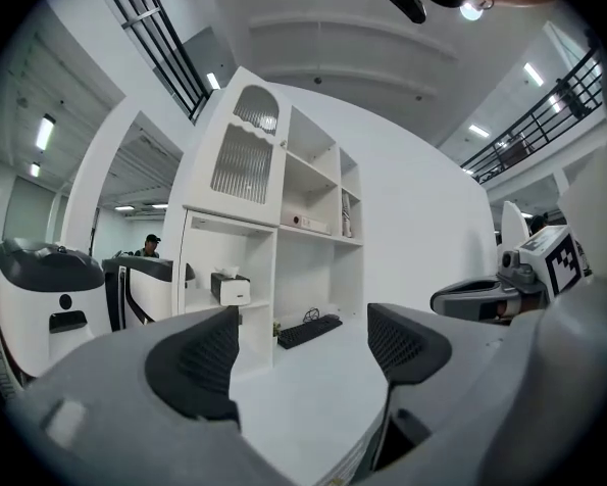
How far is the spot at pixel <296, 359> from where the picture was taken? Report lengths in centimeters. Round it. 54 centimeters, roughly.
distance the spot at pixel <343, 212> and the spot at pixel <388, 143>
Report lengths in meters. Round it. 1.18 meters
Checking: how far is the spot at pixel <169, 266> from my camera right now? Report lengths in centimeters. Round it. Approximately 31 centimeters.
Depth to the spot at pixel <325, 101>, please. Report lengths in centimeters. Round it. I'd say 142 centimeters.
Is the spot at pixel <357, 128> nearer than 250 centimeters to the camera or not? yes
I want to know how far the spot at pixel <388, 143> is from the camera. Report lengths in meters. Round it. I'd estimate 1.31 meters.
